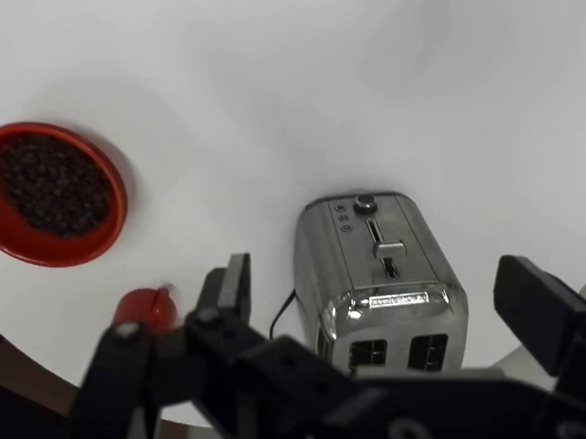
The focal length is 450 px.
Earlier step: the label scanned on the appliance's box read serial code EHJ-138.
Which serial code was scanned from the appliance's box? EHJ-138
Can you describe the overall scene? A shiny metal toaster with two slots sits on a white surface, with a red bowl of dark, bean-like pieces and a small red object off to one side. Black gripper parts fill much of the lower part of the view.
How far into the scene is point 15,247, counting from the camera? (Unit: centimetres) Point 15,247 sits about 50.0 centimeters away.
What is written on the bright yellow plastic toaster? The toaster isn't yellow plastic but silver metal, and the lettering on it is too blurry to read clearly.
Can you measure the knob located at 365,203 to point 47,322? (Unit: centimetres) roughly 47.6 centimeters
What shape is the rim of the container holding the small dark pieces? Round
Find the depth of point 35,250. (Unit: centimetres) About 50.8 centimeters.
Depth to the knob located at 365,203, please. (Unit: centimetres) It's 52.1 centimeters away.
